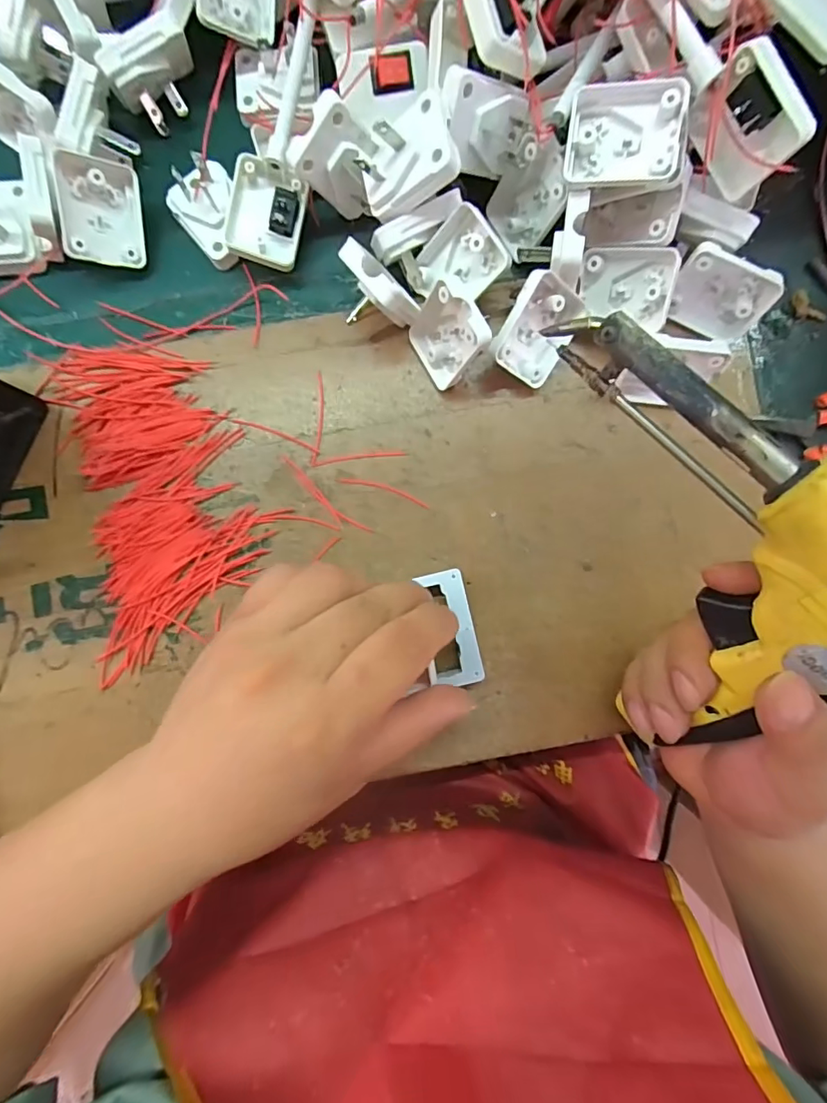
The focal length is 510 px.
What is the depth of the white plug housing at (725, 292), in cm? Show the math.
Endpoints: (680, 269), (770, 309)
Physical size: about 5.3 cm
Size in pixels = sqrt((770 - 680)^2 + (309 - 269)^2) = 98 px
Depth = focal length * physical size / size in pixels = 510 * 5.3 / 98 = 27.6 cm
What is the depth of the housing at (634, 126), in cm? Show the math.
Endpoints: (568, 133), (686, 133)
Physical size: about 5.5 cm
Size in pixels = 686 - 568 = 118 px
Depth = focal length * physical size / size in pixels = 510 * 5.5 / 118 = 23.8 cm
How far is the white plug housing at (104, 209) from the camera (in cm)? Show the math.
Endpoints: (54, 148), (142, 269)
Physical size: about 8.1 cm
Size in pixels = sqrt((142 - 54)^2 + (269 - 148)^2) = 150 px
Depth = focal length * physical size / size in pixels = 510 * 8.1 / 150 = 27.5 cm
